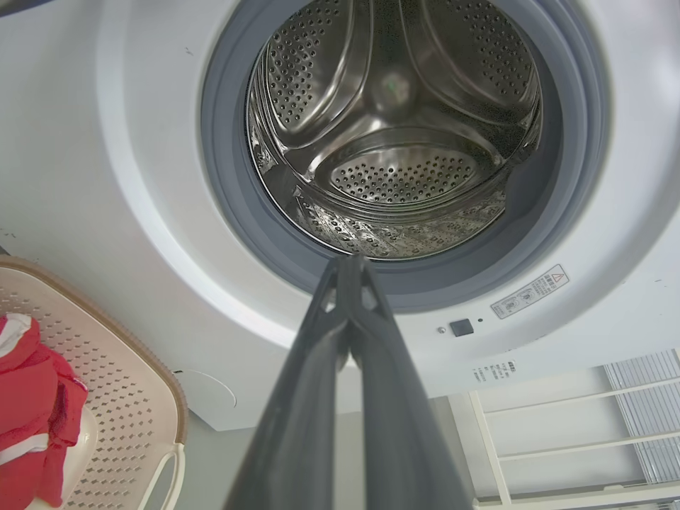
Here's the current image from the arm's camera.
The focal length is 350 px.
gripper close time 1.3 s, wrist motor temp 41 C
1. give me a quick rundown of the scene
A white front-loading washer is open, with an empty-looking metal drum facing the camera. A beige basket holding red and white fabric sits at the lower left, and a white rack is at the lower right. Grey gripper fingers point up toward the opening from the bottom of the frame.
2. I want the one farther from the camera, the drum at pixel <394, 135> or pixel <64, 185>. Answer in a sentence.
Between pixel <64, 185> and the drum at pixel <394, 135>, the one that lies farther from the camera is the drum at pixel <394, 135>.
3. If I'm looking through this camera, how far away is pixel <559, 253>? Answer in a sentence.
The depth of pixel <559, 253> is 324 mm.
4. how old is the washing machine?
Can't tell its age from the photo.
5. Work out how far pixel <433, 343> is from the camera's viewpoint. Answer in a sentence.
The distance from the camera to pixel <433, 343> comes out to 417 mm.
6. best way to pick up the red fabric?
pinch a fold and lift gently
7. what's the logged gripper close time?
The gripper close time is 1.3 s.
